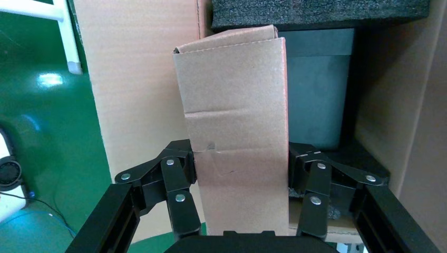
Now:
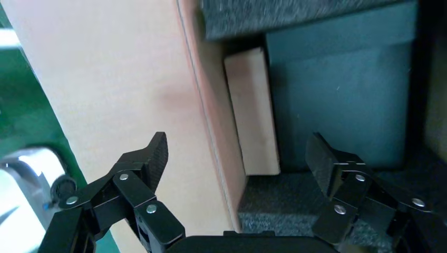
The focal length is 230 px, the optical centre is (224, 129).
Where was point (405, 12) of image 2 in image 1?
[347, 34]
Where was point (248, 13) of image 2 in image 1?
[248, 12]
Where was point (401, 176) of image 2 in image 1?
[337, 155]
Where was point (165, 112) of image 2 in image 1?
[173, 75]
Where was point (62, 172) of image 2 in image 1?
[8, 154]
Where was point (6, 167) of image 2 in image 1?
out of view
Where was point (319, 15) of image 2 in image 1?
[294, 22]
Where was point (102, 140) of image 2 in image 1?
[119, 89]
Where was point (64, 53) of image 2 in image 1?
[105, 13]
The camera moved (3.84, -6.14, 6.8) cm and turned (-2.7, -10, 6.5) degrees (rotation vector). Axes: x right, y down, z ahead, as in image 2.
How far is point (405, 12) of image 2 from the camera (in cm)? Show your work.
Match in image 1: (347, 34)
Lens distortion: small
Without the rotation = (347, 34) rotated by (2.7, 10, -6.5) degrees = (394, -9)
Shift in y = -9 − 12 = -21 px
Pixels from centre = -9 − 129 = -138 px
Depth = (focal length × move down − pixels from centre × move ahead) / shift = (230 × (-6.14) − (-138) × 6.8) / (-21) = (-1412.2 − (-938.4)) / (-21) = -473.8 / (-21) = 22.6 cm
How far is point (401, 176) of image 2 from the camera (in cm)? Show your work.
Match in image 1: (337, 155)
Lens distortion: small
Without the rotation = (337, 155) rotated by (2.7, 10, -6.5) degrees = (394, 130)
Shift in y = 130 − 176 = -46 px
Pixels from centre = 130 − 129 = 1 px
Depth = (focal length × move down − pixels from centre × move ahead) / shift = (230 × (-6.14) − 1 × 6.8) / (-46) = (-1412.2 − 6.8) / (-46) = -1419 / (-46) = 30.8 cm
